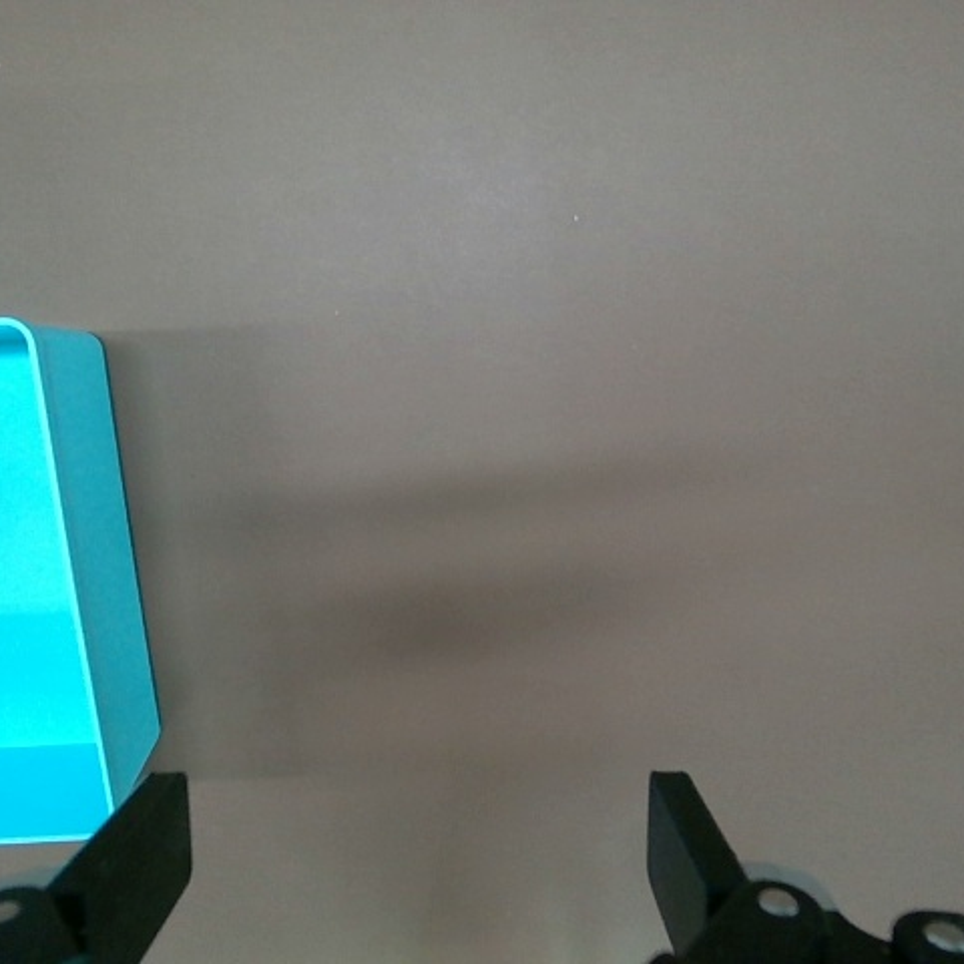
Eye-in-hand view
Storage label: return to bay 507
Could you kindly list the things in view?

A cyan open container and two black gripper fingers are in view over a plain surface.

how far is the cyan bin seen at column 103, row 523 in front of gripper along the direction its pointing
Answer in inches. Leave out the unit.

13.2

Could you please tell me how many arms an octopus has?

An octopus has eight arms.

how much do we translate the arm in the plane normal to the approach direction to target the cyan bin seen at column 103, row 523
Answer in inches. Leave out the unit. Positive means right and down.

[-8.9, -0.5]

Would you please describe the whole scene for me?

A plain greyish-brown surface fills most of the view, with soft shadows across its middle. A bright cyan open container is partly visible at the left edge. Two black gripper fingers reach in from the bottom corners.

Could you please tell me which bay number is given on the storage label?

The storage label gives bay 507.

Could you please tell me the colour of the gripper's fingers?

Black

